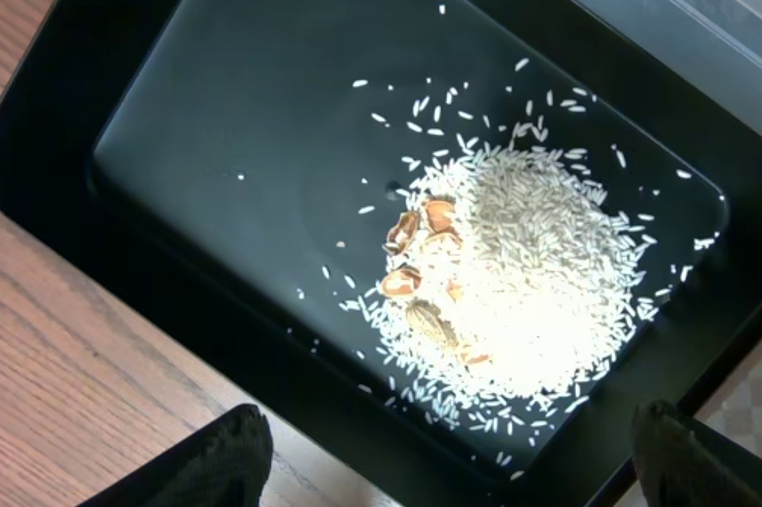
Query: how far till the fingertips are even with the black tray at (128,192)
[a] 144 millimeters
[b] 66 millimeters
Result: a
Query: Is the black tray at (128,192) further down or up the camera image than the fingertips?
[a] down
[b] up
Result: b
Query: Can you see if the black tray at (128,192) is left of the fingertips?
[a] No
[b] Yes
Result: b
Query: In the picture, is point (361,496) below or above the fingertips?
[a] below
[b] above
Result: a
